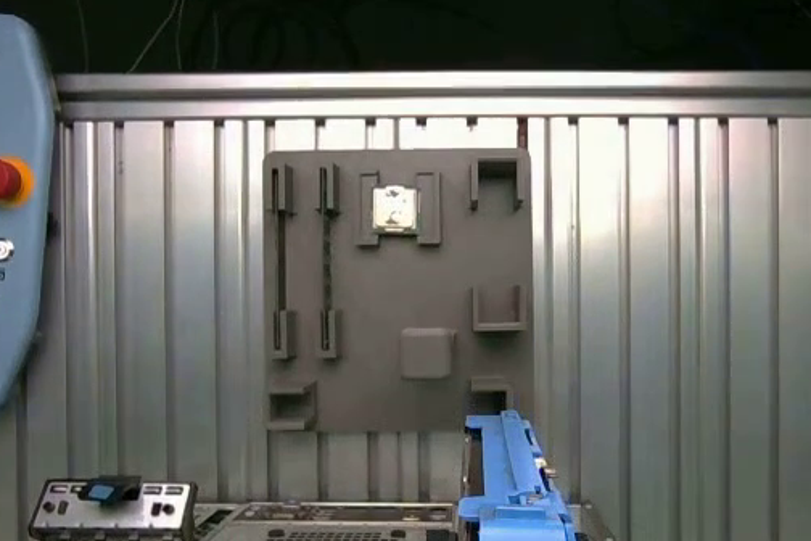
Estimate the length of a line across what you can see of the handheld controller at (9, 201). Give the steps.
Real size ~ 28.0 cm
Opposite edges: (9, 15), (9, 396)
Size in pixels = 396 - 15 = 381 px
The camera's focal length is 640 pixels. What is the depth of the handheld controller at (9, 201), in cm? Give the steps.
Depth = focal length * real size / size in pixels = 640 * 28.0 / 381 = 47.0 cm
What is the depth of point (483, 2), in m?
1.314
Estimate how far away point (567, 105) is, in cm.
49.6
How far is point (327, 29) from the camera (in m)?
1.314
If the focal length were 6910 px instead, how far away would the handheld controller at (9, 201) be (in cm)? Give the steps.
Depth = focal length * real size / size in pixels = 6910 * 28.0 / 381 = 507.8 cm
